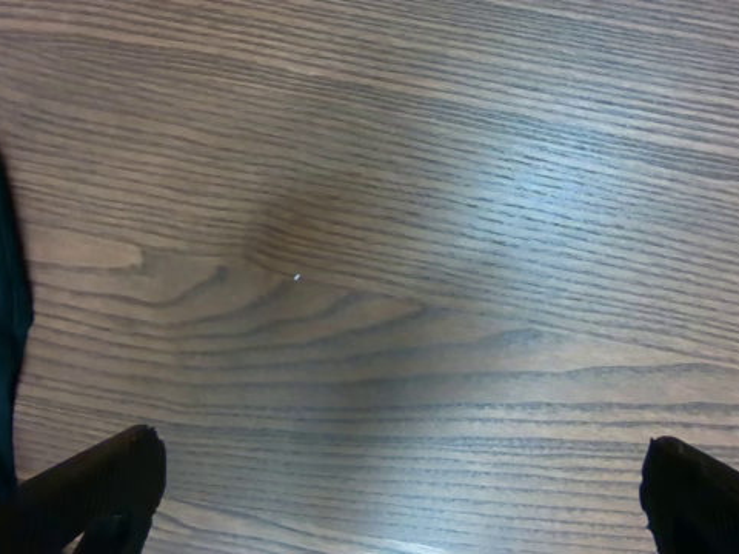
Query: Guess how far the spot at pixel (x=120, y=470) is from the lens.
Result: Approximately 8.5 cm
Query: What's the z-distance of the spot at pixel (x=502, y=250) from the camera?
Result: Approximately 22.3 cm
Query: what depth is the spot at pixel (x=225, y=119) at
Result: Approximately 22.7 cm
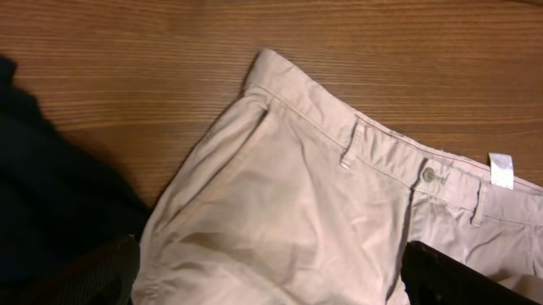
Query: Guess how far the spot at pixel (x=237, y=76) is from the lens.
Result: Approximately 27.7 cm
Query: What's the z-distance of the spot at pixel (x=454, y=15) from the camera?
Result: Approximately 33.7 cm
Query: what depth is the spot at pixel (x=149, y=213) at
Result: Approximately 25.1 cm
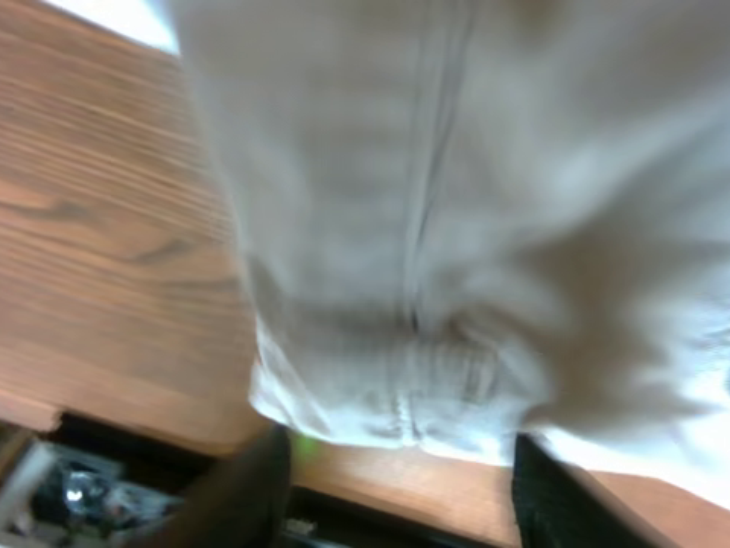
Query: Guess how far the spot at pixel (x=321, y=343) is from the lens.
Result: Approximately 17.4 cm
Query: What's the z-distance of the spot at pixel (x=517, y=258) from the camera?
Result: Approximately 13.6 cm
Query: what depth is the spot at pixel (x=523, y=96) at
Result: Approximately 10.3 cm
